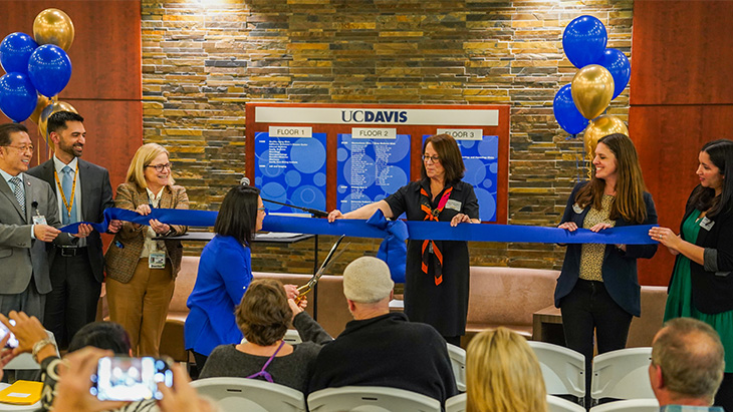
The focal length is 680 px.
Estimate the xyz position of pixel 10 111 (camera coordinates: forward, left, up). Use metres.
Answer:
(5.55, 2.90, 0.77)

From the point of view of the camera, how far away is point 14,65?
224 inches

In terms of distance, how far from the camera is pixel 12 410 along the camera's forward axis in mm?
2873

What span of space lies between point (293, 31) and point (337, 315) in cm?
279

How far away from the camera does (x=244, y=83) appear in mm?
6797

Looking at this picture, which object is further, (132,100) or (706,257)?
(132,100)

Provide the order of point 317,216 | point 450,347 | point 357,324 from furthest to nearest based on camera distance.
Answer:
point 317,216, point 450,347, point 357,324

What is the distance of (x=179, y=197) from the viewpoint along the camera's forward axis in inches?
203

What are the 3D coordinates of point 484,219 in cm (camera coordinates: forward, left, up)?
(655, -114, -13)

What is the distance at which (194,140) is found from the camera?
693 centimetres

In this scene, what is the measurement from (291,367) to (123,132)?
16.0 feet

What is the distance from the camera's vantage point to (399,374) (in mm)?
2746

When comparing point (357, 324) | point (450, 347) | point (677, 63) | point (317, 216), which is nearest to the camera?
point (357, 324)

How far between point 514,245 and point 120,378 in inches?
212

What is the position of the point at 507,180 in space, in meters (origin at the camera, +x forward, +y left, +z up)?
(6.48, -1.35, 0.24)

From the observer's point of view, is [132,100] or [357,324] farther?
[132,100]

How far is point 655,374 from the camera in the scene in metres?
2.21

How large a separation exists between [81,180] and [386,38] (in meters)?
3.12

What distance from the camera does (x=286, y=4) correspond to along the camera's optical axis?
6.65 meters

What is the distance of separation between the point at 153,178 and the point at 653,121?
442 centimetres

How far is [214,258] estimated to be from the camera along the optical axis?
146 inches

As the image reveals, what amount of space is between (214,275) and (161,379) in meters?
2.26

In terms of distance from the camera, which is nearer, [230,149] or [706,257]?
[706,257]
